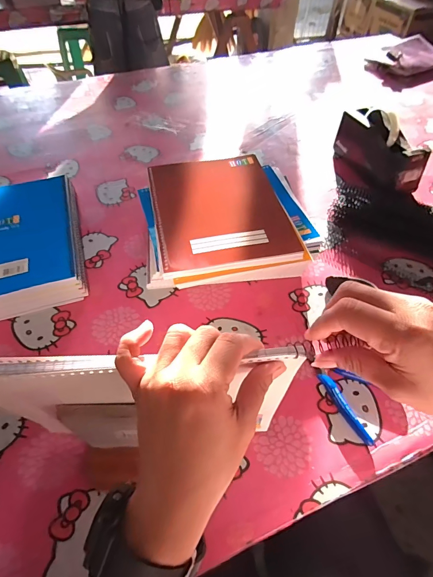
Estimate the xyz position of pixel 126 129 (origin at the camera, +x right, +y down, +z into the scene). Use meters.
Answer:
(-0.225, -0.397, 0.812)

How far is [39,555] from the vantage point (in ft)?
1.044

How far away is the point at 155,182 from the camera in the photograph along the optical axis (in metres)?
0.552

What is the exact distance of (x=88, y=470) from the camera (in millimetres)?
372

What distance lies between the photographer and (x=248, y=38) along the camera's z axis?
1.899 m

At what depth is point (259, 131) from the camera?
0.781m

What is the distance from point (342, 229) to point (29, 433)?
1.846 feet

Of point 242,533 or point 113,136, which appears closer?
point 242,533

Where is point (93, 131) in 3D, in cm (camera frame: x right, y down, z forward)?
(-30.2, -38.5, 80.0)

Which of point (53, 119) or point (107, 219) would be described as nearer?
point (107, 219)

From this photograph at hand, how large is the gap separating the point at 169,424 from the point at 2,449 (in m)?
0.308

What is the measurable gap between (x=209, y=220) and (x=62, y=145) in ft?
1.609

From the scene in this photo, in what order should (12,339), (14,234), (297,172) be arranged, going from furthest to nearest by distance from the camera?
(297,172) → (14,234) → (12,339)

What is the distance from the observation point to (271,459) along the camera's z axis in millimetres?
372

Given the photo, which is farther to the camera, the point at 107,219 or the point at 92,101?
the point at 92,101

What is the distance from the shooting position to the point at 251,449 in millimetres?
375

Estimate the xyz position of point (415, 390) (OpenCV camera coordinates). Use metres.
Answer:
(0.118, 0.060, 0.193)

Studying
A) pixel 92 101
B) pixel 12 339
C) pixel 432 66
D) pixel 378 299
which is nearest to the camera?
pixel 378 299

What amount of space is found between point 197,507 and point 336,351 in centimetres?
13.2

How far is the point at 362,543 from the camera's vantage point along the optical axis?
0.413 metres

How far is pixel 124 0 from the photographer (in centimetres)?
136.0

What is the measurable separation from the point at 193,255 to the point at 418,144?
25.75 inches

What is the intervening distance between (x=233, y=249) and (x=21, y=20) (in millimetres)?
1783
